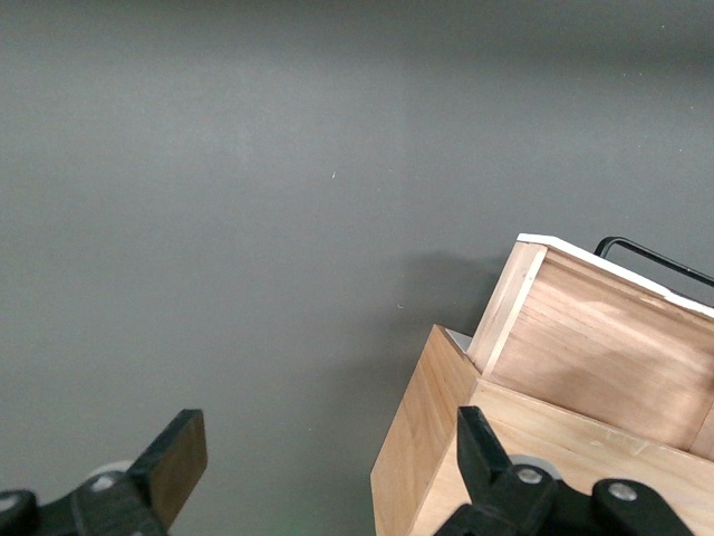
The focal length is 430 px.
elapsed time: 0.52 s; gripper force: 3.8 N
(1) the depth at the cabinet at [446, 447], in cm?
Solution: 43.4
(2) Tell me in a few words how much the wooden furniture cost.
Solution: Can't tell from the photo.
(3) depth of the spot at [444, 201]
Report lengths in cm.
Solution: 59.9
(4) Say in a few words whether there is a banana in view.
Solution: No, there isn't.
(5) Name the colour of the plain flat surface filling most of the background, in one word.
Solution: Grey
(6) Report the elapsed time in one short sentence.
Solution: The elapsed time is 0.52 s.
